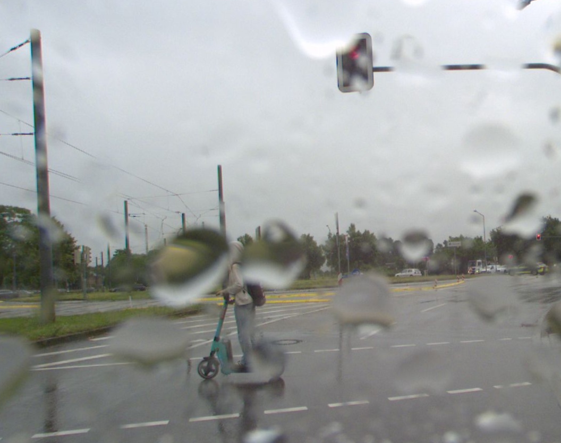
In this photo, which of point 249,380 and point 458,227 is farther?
point 458,227

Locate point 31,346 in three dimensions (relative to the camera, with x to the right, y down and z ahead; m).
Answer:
(-4.67, 2.49, 11.54)

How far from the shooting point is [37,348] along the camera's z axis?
1170cm

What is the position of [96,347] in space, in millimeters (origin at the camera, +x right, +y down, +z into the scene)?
(-3491, 2558, 11449)

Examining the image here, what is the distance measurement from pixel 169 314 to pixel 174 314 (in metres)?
0.28

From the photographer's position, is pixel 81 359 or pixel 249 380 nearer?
pixel 249 380

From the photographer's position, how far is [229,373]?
7374 mm

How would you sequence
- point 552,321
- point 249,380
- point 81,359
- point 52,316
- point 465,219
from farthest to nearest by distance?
1. point 465,219
2. point 52,316
3. point 552,321
4. point 81,359
5. point 249,380

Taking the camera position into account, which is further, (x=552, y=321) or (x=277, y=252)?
(x=552, y=321)

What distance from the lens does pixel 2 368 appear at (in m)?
11.1

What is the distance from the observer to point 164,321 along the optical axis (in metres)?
16.6

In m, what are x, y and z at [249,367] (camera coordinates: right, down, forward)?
(-0.35, 2.02, 7.39)

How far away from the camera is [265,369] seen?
24.2 feet

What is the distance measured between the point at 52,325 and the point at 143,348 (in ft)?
16.7

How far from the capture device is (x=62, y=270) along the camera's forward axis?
275 feet

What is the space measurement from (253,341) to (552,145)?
6.06m

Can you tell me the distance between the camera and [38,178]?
56.8ft

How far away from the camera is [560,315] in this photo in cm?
1179

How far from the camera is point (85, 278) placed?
37.8m

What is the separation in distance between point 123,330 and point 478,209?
35.8 m

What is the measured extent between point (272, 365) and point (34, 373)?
3850 millimetres

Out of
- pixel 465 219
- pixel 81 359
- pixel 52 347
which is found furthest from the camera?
pixel 465 219

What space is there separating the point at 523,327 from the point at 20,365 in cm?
1059
